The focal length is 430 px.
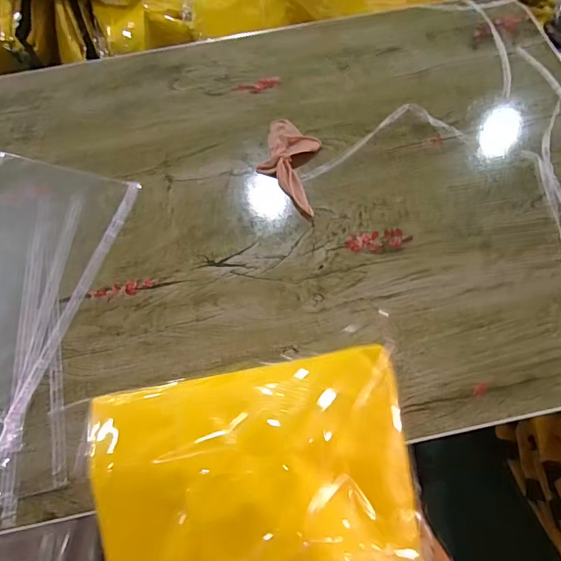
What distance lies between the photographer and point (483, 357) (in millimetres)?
431

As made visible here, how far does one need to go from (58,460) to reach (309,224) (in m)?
0.36

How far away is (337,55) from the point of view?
624 mm

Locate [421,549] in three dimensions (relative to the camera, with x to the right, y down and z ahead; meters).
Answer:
(0.102, 0.194, 0.308)

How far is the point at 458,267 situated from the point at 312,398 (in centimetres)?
25.7

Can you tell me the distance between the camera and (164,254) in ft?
1.64

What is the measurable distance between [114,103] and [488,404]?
23.62 inches

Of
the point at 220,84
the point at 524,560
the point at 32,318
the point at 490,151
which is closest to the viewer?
the point at 32,318

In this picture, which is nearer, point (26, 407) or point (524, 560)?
point (26, 407)

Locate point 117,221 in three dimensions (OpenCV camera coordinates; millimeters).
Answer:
(-198, -72, 518)

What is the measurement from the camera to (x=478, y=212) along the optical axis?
0.51 meters

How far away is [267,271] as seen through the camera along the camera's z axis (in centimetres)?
48.4

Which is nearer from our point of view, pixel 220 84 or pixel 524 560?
pixel 220 84

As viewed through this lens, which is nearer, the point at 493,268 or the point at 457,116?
the point at 493,268

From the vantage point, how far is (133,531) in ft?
0.95

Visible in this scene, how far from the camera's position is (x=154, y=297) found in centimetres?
47.7

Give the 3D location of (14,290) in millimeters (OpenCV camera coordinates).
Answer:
(-301, 11, 484)

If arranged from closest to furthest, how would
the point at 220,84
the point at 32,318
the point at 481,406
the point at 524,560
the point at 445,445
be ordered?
the point at 481,406 → the point at 32,318 → the point at 220,84 → the point at 524,560 → the point at 445,445

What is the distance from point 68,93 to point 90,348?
385 millimetres

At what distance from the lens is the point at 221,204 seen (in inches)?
20.52

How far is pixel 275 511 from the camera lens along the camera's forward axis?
0.932 ft

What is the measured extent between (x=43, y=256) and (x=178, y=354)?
0.21 metres

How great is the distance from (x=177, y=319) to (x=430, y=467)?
22.19 inches
